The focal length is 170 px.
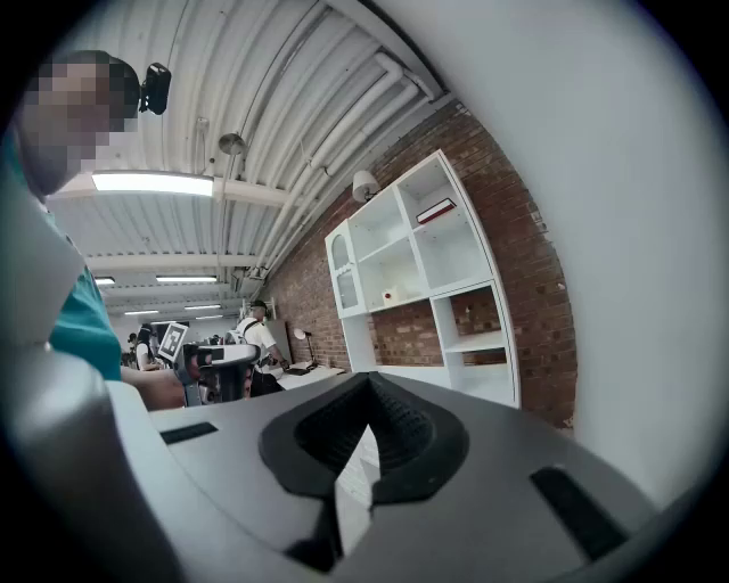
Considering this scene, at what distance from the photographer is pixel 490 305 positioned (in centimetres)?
79.9

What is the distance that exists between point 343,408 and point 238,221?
3029mm

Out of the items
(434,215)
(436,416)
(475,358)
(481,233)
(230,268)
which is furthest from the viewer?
(230,268)

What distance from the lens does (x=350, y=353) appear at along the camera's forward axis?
46.92 inches

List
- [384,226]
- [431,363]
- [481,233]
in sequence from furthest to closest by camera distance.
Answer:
[384,226] → [431,363] → [481,233]

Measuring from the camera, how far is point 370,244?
3.995ft

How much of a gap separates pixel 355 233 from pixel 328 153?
73.2 centimetres

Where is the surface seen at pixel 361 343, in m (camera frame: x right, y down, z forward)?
(-0.042, 0.406, 1.288)

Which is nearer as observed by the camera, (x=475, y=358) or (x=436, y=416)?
(x=436, y=416)

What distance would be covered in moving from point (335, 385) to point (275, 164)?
218.0 centimetres

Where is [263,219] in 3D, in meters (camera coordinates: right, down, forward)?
(-1.571, -1.086, 2.282)

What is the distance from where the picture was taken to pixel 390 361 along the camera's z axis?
1.31 meters

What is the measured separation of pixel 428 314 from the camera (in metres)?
1.07

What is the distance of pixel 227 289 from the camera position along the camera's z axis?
341.8cm

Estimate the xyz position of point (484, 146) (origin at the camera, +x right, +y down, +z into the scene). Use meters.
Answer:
(0.689, -0.847, 0.714)

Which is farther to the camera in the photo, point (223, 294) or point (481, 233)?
point (223, 294)

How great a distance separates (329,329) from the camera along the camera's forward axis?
193.6cm

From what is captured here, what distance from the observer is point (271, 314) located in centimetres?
356.3

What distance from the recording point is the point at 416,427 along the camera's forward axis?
0.201 feet

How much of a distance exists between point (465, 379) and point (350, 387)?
1.00 m

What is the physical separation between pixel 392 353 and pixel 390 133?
1.78 m

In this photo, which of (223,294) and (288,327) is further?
(223,294)

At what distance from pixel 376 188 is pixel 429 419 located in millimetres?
1368
